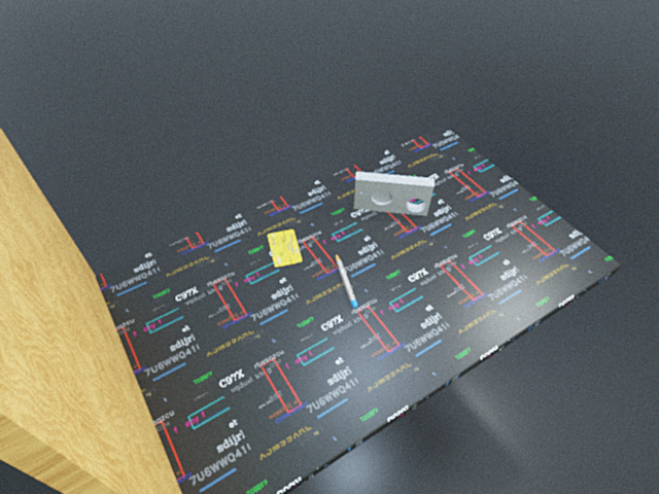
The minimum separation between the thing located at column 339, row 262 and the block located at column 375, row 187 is 0.132 m.
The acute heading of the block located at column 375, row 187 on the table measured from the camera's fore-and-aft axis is 83 degrees.
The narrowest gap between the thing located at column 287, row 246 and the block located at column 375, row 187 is 0.142 m.
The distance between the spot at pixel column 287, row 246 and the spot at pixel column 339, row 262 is 0.114 m.
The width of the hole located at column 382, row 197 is 0.044 m.
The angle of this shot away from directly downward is 39 degrees.
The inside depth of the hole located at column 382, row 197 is 0.006 m.
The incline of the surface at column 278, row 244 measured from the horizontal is 0 degrees.
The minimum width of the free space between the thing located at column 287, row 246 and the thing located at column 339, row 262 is 0.067 m.
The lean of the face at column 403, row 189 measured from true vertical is 0 degrees.
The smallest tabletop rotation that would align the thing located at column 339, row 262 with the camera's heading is 16 degrees.
